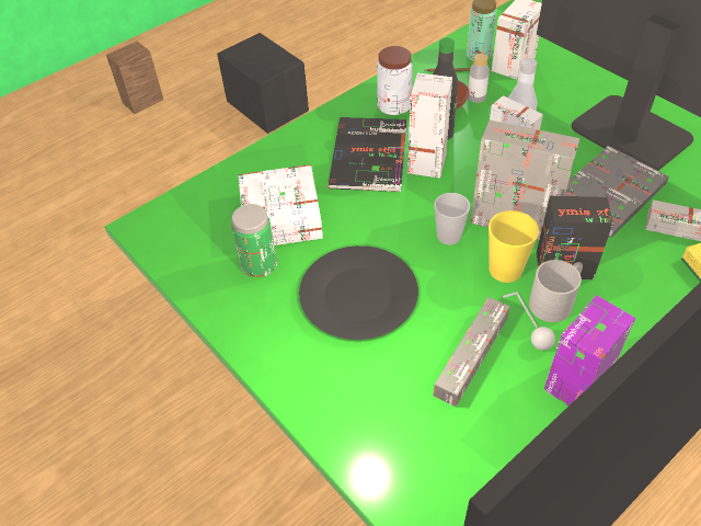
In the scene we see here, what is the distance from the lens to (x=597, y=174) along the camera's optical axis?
148.7 cm

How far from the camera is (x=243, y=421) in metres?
2.087

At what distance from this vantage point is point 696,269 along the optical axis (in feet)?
4.342

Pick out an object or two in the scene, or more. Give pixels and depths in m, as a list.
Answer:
- jar [481,27]: 1.710 m
- ball [542,338]: 1.214 m
- box [520,171]: 1.296 m

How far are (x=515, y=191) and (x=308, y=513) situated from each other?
3.482ft

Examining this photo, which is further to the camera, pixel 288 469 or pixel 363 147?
pixel 288 469

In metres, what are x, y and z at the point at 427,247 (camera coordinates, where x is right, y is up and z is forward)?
(0.150, 0.031, 1.403)

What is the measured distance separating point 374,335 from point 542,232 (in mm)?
367

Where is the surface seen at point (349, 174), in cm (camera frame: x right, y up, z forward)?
(-0.1, 18.6, 152.7)

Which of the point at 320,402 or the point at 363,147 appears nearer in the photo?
the point at 320,402

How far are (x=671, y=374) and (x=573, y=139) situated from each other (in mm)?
471

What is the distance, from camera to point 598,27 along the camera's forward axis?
59.42 inches

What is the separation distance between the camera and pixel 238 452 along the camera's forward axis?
2.026 metres

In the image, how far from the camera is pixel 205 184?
1.541 meters

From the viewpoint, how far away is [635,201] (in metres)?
1.435

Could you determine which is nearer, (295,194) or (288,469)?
(295,194)

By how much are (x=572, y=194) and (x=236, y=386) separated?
1176 mm

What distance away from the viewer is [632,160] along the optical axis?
1511mm
